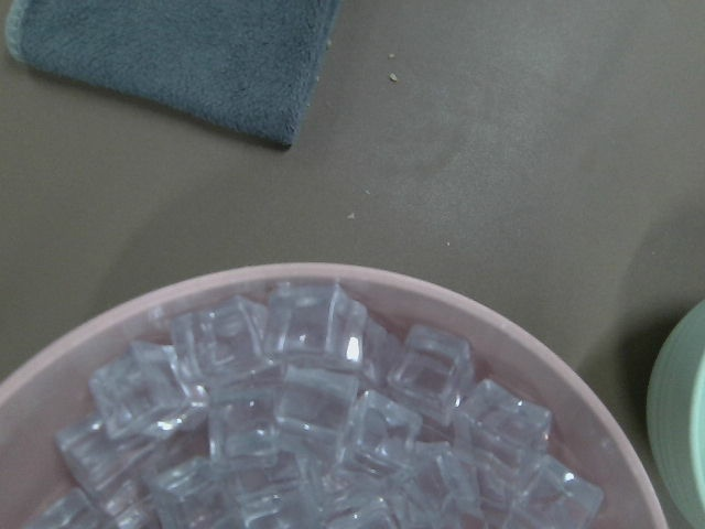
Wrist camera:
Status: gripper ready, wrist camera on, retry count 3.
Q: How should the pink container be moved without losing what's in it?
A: Hold it steady by its sides and keep it level so the clear cubes don't spill out.
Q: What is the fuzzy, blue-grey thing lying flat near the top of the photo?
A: It looks like a folded cloth or small towel.
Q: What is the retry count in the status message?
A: The retry count is 3.
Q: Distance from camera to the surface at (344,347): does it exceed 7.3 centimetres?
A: Yes.
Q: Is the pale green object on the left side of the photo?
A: No, it is at the right edge of the photo.
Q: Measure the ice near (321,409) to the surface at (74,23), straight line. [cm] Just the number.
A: 18.7
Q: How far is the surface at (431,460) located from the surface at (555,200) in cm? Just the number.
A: 14.8
